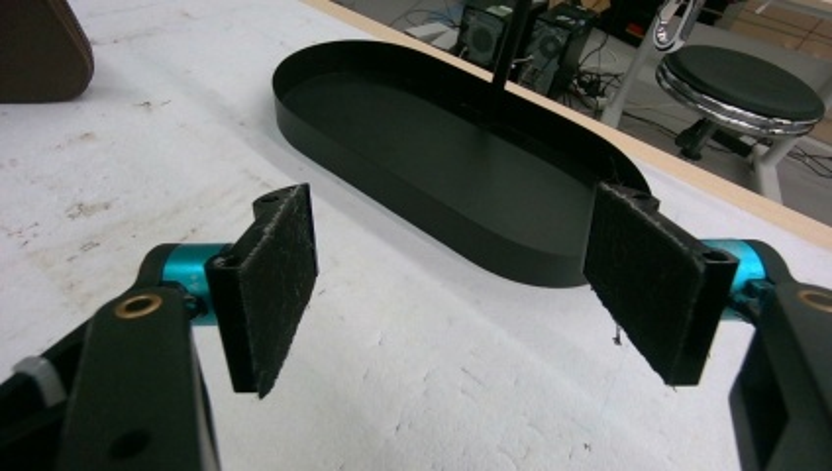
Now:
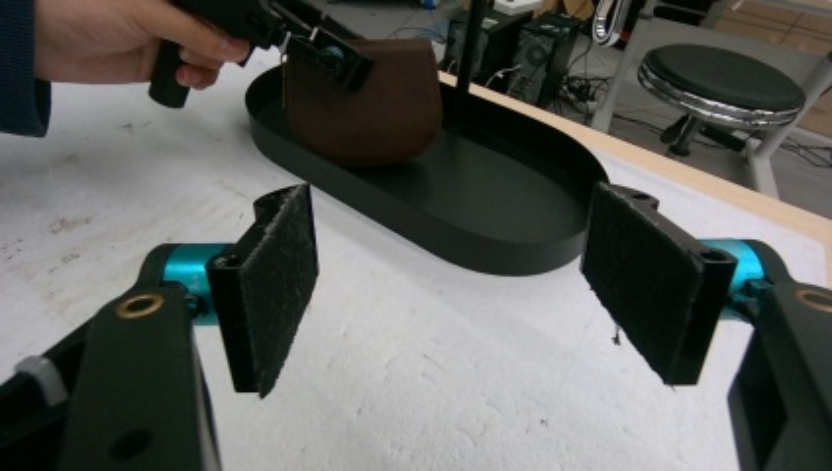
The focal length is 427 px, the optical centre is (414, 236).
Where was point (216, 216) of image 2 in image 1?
[242, 208]
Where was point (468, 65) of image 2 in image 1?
[506, 61]
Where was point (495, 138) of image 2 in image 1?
[528, 138]
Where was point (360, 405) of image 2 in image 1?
[398, 421]
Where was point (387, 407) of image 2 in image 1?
[427, 424]
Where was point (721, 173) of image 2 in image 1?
[730, 178]
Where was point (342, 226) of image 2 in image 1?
[373, 225]
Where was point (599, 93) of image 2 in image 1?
[609, 89]
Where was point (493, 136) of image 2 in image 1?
[526, 136]
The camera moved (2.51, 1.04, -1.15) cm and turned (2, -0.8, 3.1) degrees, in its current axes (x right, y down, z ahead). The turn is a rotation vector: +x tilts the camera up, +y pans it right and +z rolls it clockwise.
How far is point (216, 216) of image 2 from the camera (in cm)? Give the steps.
In image 1: (242, 208)
Lens distortion: small
Corrected for the turn = (242, 208) rotated by (-2, 0.8, -3.1) degrees = (248, 232)
Parallax in x = 248 - 216 = 32 px
Pixels from centre = 248 - 414 = -166 px
Depth = (focal length * move right - pixels from centre * move ahead) / parallax = (427 * 2.51 - (-166) * (-1.15)) / 32 = (1071.77 - 190.9) / 32 = 880.87 / 32 = 27.5 cm
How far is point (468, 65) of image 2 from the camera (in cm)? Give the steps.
In image 1: (506, 61)
Lens distortion: small
Corrected for the turn = (506, 61) rotated by (-2, 0.8, -3.1) degrees = (502, 73)
Parallax in x = 502 - 468 = 34 px
Pixels from centre = 502 - 414 = 88 px
Depth = (focal length * move right - pixels from centre * move ahead) / parallax = (427 * 2.51 - 88 * (-1.15)) / 34 = (1071.77 - (-101.2)) / 34 = 1172.97 / 34 = 34.5 cm
